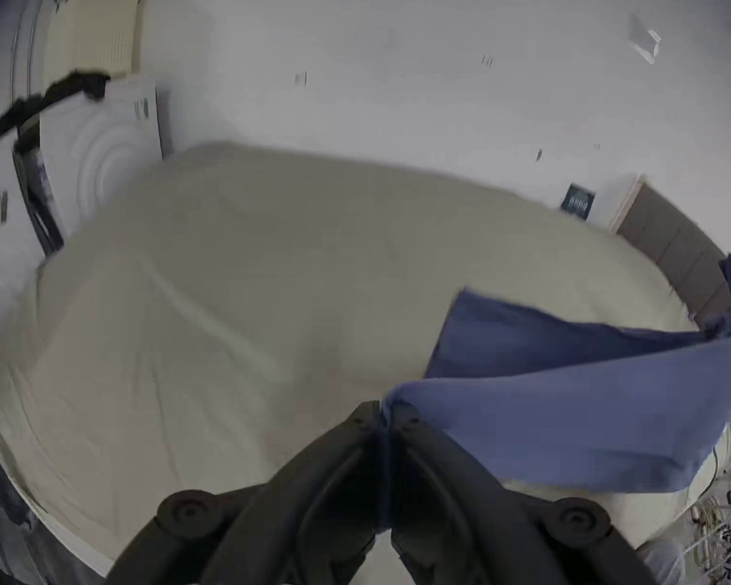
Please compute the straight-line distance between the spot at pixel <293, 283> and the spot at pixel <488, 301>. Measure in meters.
0.319
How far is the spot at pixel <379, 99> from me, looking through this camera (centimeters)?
82.2
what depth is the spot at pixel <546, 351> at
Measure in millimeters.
357
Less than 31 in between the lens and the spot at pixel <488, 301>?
Yes.
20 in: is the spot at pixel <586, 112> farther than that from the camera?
Yes.
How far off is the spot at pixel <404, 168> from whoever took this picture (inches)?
35.6
